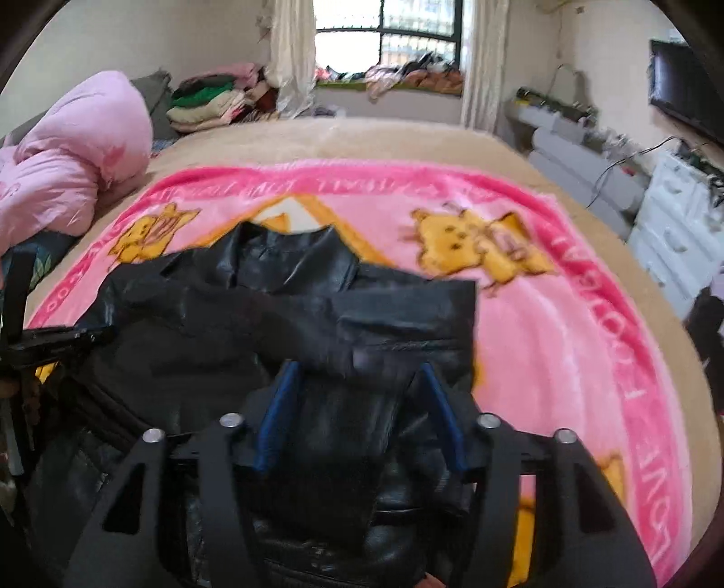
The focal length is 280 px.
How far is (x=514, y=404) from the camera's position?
18.8 centimetres

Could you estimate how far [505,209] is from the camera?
1.368 feet

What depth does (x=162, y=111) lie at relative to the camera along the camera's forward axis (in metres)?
1.239

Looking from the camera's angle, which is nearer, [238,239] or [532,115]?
[238,239]

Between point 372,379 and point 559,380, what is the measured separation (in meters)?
0.173

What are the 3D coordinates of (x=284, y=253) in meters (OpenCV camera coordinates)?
(-0.089, -0.053, 0.318)

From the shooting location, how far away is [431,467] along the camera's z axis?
0.438ft

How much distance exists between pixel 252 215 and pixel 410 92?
8.150ft

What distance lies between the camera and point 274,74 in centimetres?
176.2

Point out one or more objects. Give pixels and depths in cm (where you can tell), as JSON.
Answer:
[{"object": "tan bedspread", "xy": [362, 140], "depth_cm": 85.4}, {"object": "pink duvet", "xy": [76, 162]}]

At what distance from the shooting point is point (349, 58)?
2.192 meters

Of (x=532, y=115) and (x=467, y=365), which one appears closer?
(x=467, y=365)

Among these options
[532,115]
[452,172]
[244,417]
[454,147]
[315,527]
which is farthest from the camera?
[532,115]

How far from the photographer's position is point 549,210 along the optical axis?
1.367ft

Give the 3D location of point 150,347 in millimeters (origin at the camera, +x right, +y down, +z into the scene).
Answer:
(-181, 43, 187)

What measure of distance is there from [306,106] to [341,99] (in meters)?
0.357

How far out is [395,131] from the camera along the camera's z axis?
3.324ft

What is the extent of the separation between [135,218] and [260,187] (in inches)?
12.44
